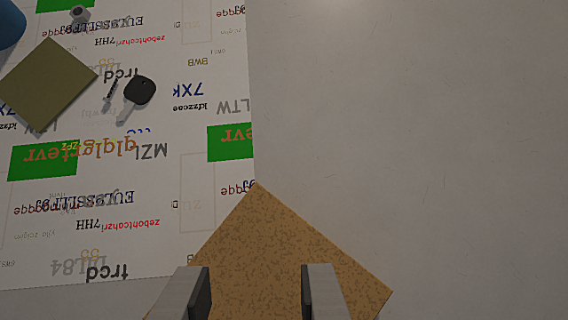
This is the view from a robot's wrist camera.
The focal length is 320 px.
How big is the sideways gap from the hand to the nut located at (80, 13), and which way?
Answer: Left 20.4 centimetres.
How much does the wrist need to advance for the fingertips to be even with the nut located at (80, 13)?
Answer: 27.5 centimetres.
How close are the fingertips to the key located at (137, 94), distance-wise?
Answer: 25.6 centimetres.
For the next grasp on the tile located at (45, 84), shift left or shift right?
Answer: Left.
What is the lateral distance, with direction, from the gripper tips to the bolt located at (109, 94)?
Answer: Left 15.5 centimetres.
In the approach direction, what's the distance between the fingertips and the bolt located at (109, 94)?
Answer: 21.7 centimetres.
